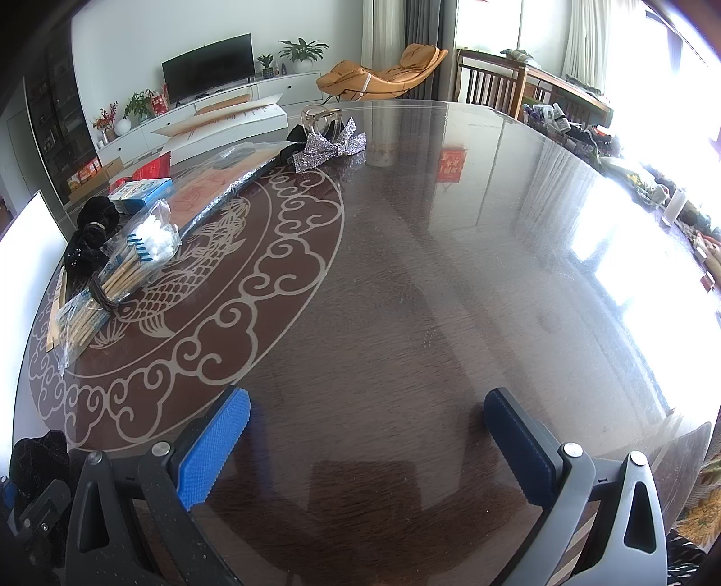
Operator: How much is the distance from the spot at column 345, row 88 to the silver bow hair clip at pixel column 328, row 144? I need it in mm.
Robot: 1776 mm
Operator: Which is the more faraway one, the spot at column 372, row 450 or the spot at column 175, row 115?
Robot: the spot at column 175, row 115
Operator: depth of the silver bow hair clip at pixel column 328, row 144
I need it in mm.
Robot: 222 mm
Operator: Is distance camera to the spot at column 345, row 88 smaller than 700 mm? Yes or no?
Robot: no
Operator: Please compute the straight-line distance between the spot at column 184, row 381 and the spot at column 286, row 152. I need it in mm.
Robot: 226 mm
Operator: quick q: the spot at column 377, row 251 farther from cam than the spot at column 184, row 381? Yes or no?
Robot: yes
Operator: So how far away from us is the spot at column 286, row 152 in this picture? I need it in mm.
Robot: 235 mm
